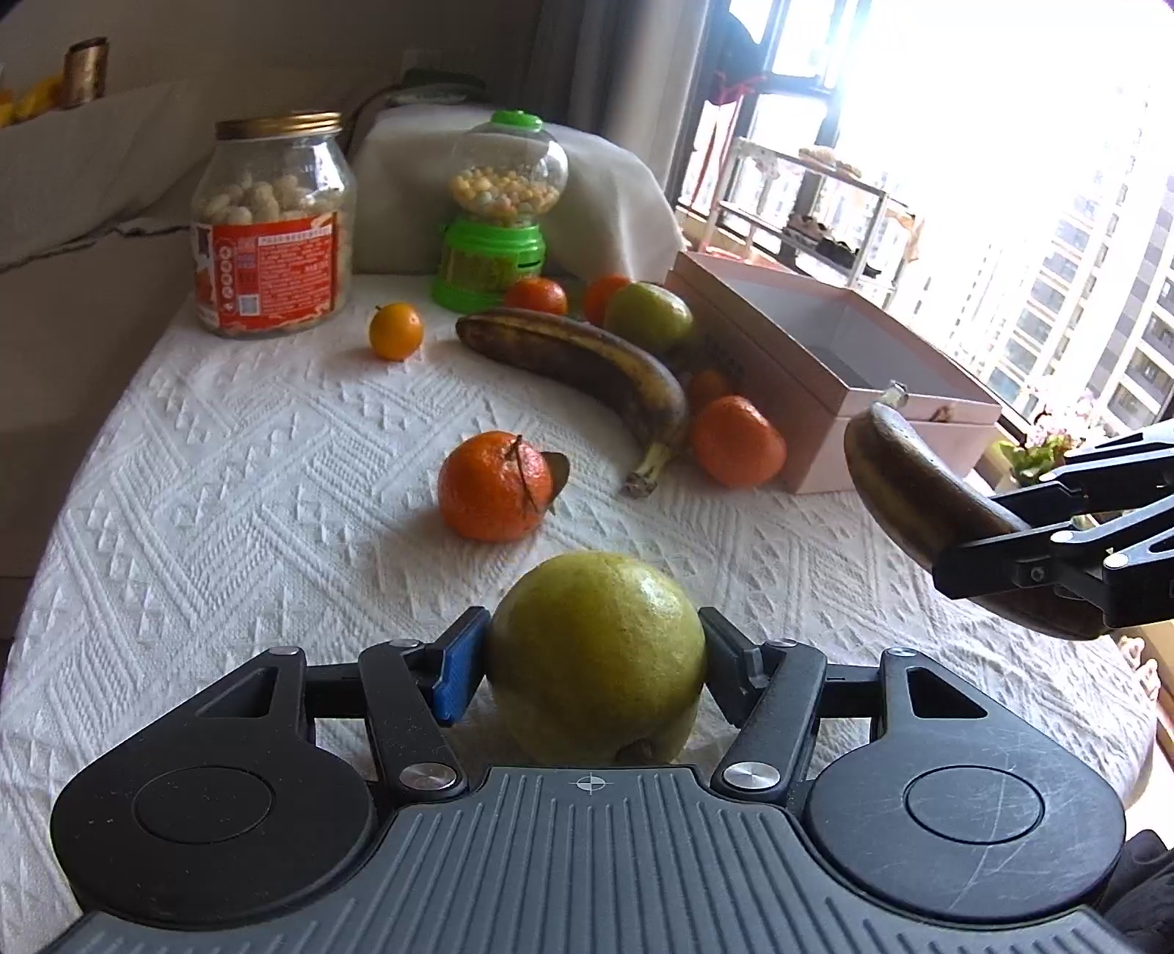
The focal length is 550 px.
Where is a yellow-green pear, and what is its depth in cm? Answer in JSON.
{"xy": [595, 657], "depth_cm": 10.8}
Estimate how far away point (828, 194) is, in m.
2.159
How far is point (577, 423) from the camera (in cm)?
29.2
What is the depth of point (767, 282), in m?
0.421
